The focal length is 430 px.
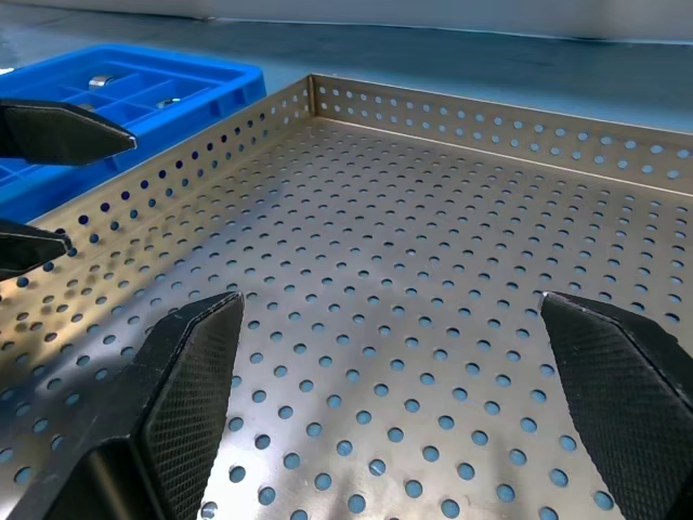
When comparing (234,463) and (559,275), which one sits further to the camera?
(559,275)

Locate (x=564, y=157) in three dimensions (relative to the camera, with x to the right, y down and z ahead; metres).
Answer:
(0.166, -0.076, 0.314)

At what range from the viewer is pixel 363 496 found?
157mm

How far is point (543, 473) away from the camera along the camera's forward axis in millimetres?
158

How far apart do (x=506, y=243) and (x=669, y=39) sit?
1.500 feet

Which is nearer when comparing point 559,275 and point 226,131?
point 559,275

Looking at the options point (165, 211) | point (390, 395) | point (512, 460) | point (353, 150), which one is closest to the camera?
point (512, 460)

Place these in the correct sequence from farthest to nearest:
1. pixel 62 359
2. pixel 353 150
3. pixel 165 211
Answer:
pixel 353 150, pixel 165 211, pixel 62 359

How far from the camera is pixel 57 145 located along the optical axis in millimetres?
194

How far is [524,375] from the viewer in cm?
18.8

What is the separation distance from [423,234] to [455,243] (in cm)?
2.0

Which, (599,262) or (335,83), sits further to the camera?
(335,83)

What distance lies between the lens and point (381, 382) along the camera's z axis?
191mm

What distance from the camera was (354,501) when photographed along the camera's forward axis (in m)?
0.16

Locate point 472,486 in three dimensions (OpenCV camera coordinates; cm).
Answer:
(4.9, 8.3, 15.6)

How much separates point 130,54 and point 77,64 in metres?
0.07

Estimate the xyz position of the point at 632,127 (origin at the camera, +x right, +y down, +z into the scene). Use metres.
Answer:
(0.200, -0.091, 0.289)

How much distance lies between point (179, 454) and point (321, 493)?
0.363 ft

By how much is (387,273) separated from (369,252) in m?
0.02

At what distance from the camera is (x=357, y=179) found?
327 mm

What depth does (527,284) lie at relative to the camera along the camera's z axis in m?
0.23

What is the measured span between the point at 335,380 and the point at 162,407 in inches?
5.45

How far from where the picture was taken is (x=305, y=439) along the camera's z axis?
0.571 ft
